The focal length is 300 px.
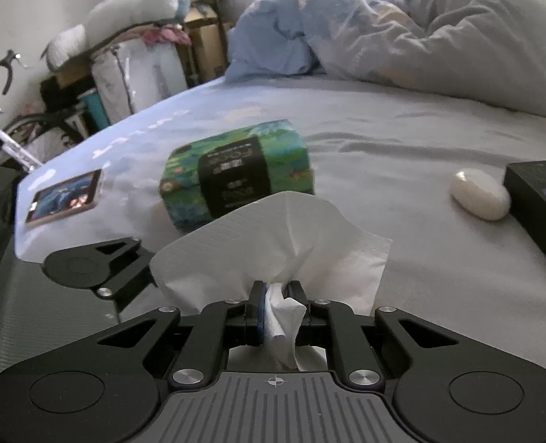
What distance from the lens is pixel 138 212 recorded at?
306mm

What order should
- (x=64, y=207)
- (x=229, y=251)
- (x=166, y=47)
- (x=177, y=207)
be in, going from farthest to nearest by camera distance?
(x=166, y=47), (x=64, y=207), (x=177, y=207), (x=229, y=251)

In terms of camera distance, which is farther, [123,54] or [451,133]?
[123,54]

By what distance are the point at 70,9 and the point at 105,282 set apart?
205.2cm

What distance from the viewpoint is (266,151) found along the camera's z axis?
0.243 meters

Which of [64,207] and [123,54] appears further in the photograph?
[123,54]

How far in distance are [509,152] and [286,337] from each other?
33.7 centimetres

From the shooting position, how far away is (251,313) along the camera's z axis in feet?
0.308

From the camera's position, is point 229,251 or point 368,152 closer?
point 229,251

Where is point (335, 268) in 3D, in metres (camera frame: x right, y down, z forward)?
(0.032, 0.024, 0.152)

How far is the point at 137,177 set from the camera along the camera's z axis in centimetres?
38.6

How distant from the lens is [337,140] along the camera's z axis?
34.7 cm

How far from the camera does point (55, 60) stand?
887 mm

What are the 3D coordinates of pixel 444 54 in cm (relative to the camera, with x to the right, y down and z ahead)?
(28.9, -28.5, 39.0)

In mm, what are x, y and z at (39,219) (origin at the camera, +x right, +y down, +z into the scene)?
(-354, -2, 351)

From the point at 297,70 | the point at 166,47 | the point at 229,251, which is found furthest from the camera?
the point at 166,47

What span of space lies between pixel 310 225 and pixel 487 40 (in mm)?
499

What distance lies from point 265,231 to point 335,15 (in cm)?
66.0

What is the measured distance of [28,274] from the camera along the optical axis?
4.34 inches

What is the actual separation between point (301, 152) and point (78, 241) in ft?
0.860

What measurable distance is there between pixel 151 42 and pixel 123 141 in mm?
738

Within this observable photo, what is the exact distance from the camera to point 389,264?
185 millimetres

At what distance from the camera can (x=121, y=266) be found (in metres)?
0.162
